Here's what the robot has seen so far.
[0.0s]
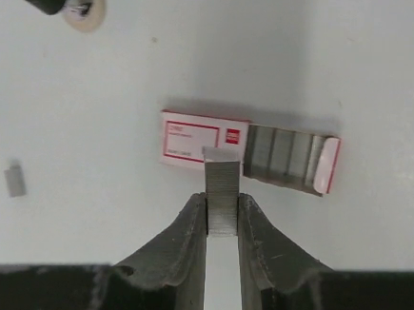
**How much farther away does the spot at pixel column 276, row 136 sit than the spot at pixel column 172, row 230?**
Around 14.2 cm

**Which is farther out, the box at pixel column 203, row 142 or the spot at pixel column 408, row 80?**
The box at pixel column 203, row 142

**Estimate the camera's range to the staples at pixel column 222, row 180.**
Around 13.8 cm

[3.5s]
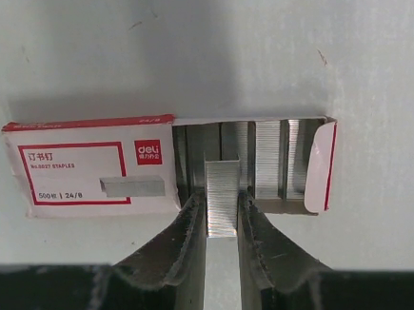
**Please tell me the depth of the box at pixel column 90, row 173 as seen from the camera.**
Around 14.6 cm

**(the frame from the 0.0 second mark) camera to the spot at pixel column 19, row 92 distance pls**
Around 33.5 cm

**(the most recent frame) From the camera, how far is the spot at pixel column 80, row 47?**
Around 14.1 cm

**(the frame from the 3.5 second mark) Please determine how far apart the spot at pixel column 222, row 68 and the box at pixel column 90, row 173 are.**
Around 6.5 cm

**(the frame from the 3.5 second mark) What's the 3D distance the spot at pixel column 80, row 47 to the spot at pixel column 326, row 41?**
Around 9.0 cm

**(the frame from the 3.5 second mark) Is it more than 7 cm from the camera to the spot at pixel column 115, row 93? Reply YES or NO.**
YES

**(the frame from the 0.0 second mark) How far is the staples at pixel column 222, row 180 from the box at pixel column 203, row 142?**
Around 12.4 cm

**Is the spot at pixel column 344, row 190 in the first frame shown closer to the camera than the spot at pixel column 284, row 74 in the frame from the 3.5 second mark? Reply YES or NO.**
NO

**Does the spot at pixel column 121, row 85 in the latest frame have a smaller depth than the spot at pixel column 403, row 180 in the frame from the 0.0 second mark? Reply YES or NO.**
YES

